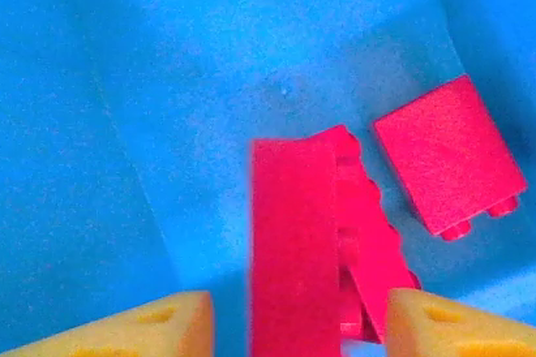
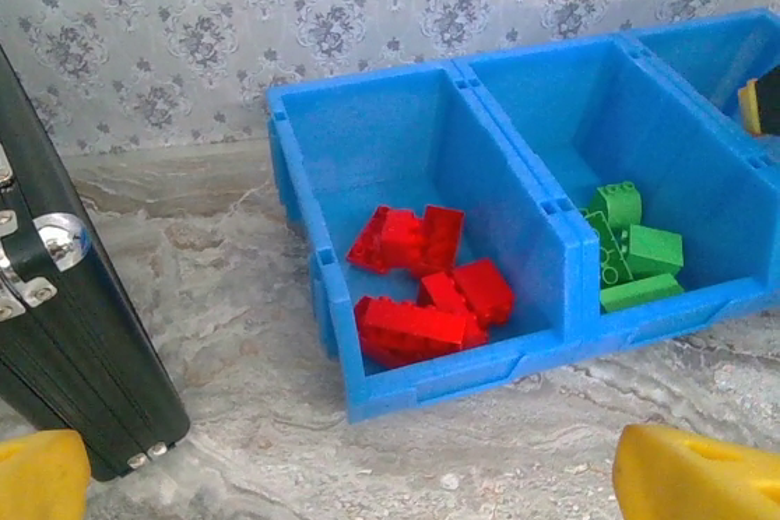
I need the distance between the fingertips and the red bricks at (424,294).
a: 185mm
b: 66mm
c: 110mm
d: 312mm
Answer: d
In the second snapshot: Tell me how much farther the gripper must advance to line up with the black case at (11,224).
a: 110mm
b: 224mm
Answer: a
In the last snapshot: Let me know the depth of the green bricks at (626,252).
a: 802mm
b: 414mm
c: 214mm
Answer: b
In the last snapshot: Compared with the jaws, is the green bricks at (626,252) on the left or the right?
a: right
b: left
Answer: a
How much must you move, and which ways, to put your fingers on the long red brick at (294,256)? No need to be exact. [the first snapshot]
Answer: left by 1mm, up by 16mm, back by 3mm
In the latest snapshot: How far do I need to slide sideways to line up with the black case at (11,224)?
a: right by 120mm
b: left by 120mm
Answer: b
